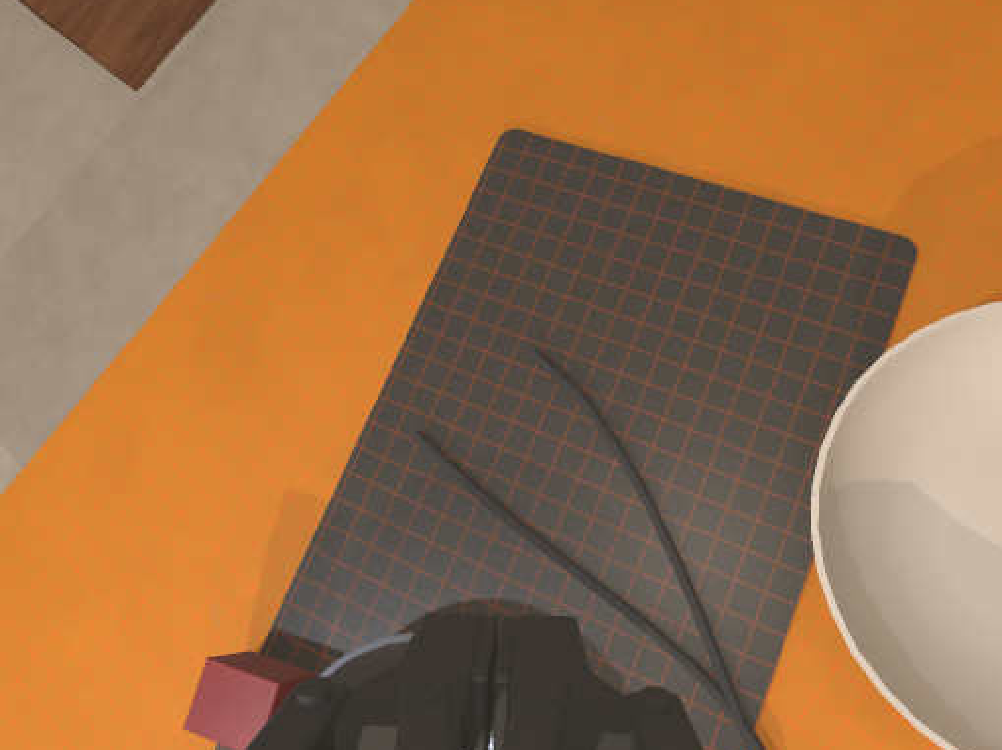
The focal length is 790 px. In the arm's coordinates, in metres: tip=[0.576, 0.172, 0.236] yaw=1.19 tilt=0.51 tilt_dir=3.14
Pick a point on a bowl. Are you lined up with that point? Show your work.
Bowl: pixel (977, 538)
Going straight down, the gripper lands at: (650, 600)
Gap right in the picture ~ 0.143 m
Gap up in the picture ~ 0.029 m
Picture right, in the arm's axes = (cos(yaw), sin(yaw)) = (cos(1.19), sin(1.19)) = (0.372, 0.928)
Picture up, in the arm's axes = (-sin(yaw), cos(yaw)) = (-0.928, 0.372)
Move = gap right * picture right + gap up * picture up = 0.143 * (0.372, 0.928) + 0.029 * (-0.928, 0.372) = (0.026, 0.143) m
Goal = tip + move = (0.576, 0.172) + (0.026, 0.143) = (0.602, 0.315) m
Length of the move = sqrt(0.026**2 + 0.143**2) = 0.145 m
Lined up (within 0.02 m)? 0.145 >= 0.02, so no
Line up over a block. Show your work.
Block: pixel (241, 695)
Going straight down, the gripper lands at: (650, 600)
Gap right in the picture ~ -0.185 m
Gap up in the picture ~ -0.046 m
Picture right, in the arm's axes = (cos(yaw), sin(yaw)) = (cos(1.19), sin(1.19)) = (0.372, 0.928)
Picture up, in the arm's axes = (-sin(yaw), cos(yaw)) = (-0.928, 0.372)
Move = gap right * picture right + gap up * picture up = -0.185 * (0.372, 0.928) + (-0.046) * (-0.928, 0.372) = (-0.026, -0.189) m
Goal = tip + move = (0.576, 0.172) + (-0.026, -0.189) = (0.550, -0.017) m
Length of the move = sqrt((-0.026)**2 + (-0.189)**2) = 0.191 m
Lined up already (within 0.02 m)? 0.191 >= 0.02, so no
